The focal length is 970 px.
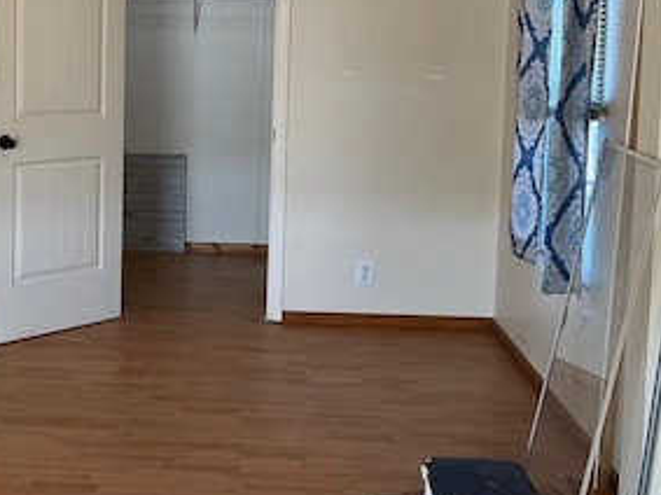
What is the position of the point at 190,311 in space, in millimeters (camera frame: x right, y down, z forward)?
(-724, 331, 4974)

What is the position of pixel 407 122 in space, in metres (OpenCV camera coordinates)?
(0.36, -0.60, 4.72)

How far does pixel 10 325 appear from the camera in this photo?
13.8 feet

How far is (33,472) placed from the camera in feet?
9.84

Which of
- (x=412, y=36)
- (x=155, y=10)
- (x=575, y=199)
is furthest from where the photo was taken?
(x=155, y=10)

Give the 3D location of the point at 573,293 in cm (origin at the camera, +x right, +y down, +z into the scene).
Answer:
(75, 14, 325)

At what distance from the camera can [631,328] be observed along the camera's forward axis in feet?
9.10

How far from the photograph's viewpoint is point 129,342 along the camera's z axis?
14.4 feet

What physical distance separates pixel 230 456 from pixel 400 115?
6.84ft

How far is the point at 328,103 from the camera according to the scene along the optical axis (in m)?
4.67

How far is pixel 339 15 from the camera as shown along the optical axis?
4588 millimetres

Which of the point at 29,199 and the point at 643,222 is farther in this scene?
the point at 29,199

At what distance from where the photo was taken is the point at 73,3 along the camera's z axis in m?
4.20

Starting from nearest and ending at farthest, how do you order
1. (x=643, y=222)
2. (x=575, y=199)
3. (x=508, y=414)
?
(x=643, y=222)
(x=575, y=199)
(x=508, y=414)

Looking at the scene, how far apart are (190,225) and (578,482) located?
398 cm

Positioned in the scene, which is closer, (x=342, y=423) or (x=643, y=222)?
(x=643, y=222)

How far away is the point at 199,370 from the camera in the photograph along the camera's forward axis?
161 inches

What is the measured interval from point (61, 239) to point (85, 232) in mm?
140

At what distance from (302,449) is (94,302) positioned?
5.48ft

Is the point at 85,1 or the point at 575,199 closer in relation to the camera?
the point at 575,199

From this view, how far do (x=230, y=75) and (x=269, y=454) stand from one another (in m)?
3.60

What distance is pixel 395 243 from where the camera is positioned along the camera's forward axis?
4.83 metres

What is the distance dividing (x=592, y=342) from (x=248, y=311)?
2.29 m
